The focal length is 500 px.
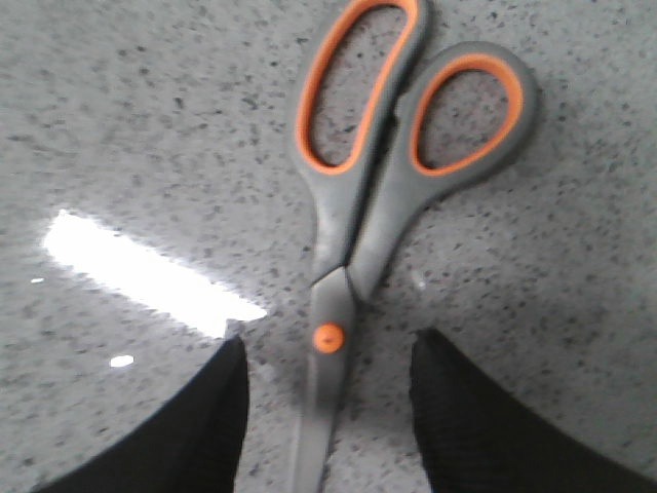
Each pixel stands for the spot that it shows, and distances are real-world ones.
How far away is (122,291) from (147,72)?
0.078 meters

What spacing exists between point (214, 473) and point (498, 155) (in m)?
0.126

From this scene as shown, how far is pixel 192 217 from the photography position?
0.584 ft

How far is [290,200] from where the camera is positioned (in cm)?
17.7

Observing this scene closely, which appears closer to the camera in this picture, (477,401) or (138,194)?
(477,401)

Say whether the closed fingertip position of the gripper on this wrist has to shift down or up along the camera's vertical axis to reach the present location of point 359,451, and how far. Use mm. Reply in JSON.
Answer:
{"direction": "down", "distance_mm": 42}

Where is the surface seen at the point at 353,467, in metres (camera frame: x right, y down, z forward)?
(0.007, 0.080, 0.174)

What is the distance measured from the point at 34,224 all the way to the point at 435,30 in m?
0.157

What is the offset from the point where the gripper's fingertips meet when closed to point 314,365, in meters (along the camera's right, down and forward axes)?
(-0.007, 0.012, 0.053)

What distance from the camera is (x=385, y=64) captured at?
0.544 ft

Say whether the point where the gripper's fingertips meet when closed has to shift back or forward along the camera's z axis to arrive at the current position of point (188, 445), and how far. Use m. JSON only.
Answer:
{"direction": "back", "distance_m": 0.045}

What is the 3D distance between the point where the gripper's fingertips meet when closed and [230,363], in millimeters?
28

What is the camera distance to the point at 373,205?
0.166m

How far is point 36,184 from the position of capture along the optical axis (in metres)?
0.181

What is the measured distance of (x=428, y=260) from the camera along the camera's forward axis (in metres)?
0.174

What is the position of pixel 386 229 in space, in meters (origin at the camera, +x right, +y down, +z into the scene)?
(0.018, -0.002, 0.165)

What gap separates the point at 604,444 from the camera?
6.70 inches

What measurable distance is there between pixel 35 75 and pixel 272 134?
0.088m

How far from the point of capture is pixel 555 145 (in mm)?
173

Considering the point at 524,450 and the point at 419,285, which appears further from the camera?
the point at 419,285

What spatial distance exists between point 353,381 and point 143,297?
0.080 metres

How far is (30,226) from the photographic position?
180 millimetres

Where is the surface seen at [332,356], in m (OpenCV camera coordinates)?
(0.000, 0.041, 0.169)

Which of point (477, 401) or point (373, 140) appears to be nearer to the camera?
point (477, 401)

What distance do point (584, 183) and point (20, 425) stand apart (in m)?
0.213
